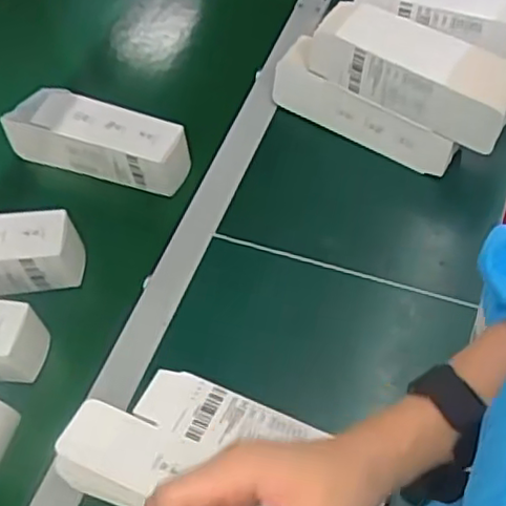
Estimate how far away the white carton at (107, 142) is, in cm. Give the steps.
Opposite edges: (2, 116), (191, 164)
Physical span ≈ 22.0 cm
Apparent span = √((191 − 2)² + (164 − 116)²) = 195 px
Focal length ≈ 660 px
Depth = focal length × physical span / apparent span = 660 × 22.0 / 195 = 74.5 cm
